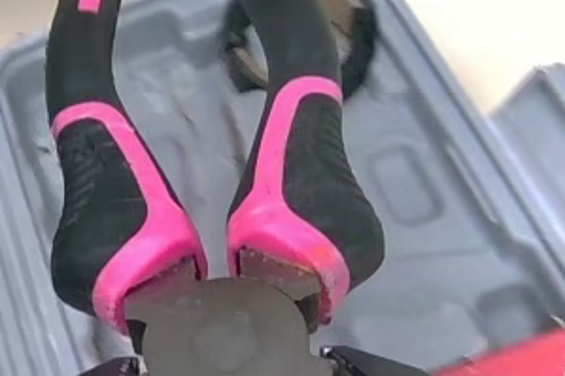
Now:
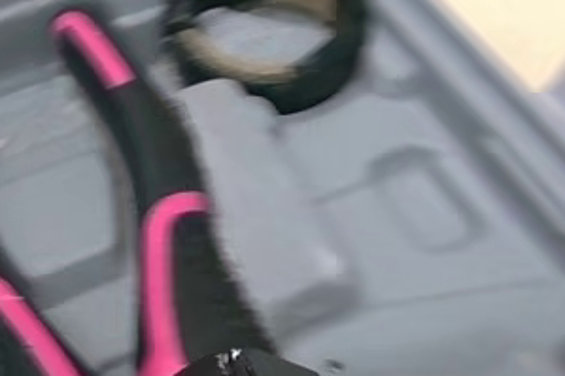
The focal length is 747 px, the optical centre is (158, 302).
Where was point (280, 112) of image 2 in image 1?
hidden
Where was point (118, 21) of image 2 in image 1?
[186, 32]
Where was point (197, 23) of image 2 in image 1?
[244, 43]
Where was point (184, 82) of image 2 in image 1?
[236, 90]
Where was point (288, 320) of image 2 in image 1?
hidden
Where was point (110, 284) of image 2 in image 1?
hidden
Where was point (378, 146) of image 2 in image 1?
[373, 145]
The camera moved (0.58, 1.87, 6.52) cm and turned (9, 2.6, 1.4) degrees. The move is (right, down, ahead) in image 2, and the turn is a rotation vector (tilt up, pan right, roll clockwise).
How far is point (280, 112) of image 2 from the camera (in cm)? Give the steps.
In image 1: hidden, so can't triangulate
Depth by eye ≈ 15.3 cm
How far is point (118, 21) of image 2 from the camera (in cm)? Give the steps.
In image 1: (186, 32)
Lens distortion: small
With the camera's turn undone = (186, 32) rotated by (-9, -2.6, -1.4) degrees = (147, 158)
Shift in y = 158 - 21 = 137 px
Pixels from centre = 158 - 302 = -144 px
Depth = (focal length × move down - pixels from centre × move ahead) / shift = (747 × 1.87 - (-144) × 6.52) / 137 = (1396.89 - (-938.88)) / 137 = 2335.77 / 137 = 17.0 cm
